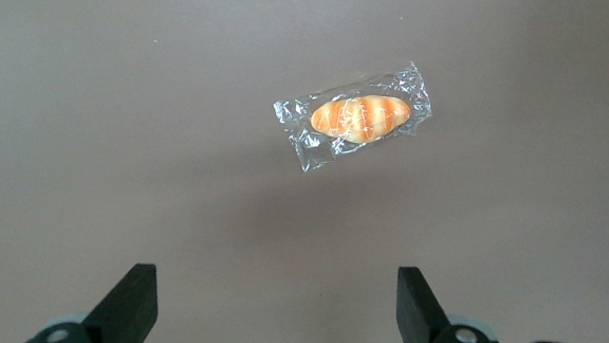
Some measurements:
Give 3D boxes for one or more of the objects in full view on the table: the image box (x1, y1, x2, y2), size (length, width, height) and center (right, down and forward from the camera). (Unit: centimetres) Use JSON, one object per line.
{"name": "plastic wrapped bread", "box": [274, 62, 431, 172], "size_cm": [20.1, 9.9, 2.8], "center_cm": [7.2, -7.4, 54.6]}

